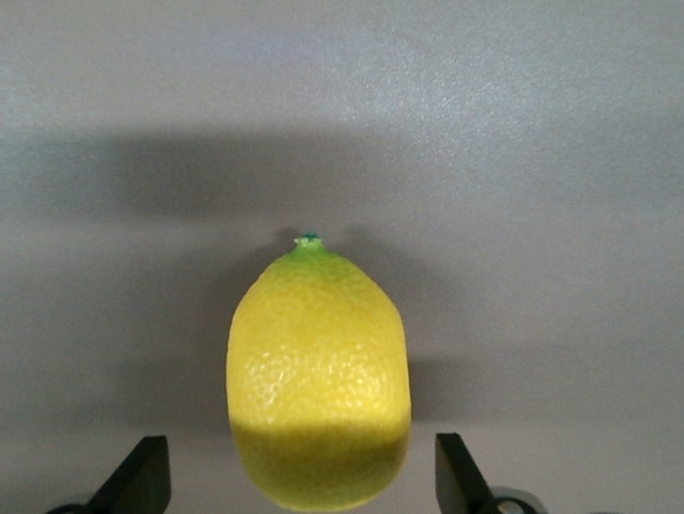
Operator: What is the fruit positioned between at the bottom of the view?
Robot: The two black gripper fingers
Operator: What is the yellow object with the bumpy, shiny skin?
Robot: A lemon, possibly artificial
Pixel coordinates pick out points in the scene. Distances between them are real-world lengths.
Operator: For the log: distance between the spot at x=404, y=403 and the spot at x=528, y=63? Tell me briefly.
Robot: ~120 mm
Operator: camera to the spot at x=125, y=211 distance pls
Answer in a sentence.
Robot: I'd estimate 174 mm.
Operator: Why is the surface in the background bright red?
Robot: It isn't red; it's grey.
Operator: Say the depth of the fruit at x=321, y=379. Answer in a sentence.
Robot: Its depth is about 126 mm.
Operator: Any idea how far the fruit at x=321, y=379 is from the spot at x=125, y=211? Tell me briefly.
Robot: Close to 101 mm.
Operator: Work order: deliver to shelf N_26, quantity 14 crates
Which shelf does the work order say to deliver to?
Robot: N_26
